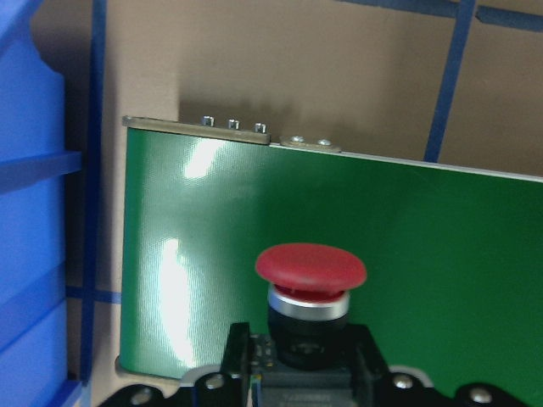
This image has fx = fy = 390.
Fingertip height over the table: 13.9cm
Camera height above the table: 28.2cm
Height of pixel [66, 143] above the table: 0.0cm
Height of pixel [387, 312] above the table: 6.8cm
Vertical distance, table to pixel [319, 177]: 6.8cm
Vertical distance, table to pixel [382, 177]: 6.8cm
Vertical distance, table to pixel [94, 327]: 0.0cm
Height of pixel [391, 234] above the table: 6.8cm
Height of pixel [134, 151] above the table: 7.0cm
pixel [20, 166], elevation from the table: 7.1cm
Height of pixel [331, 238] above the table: 6.8cm
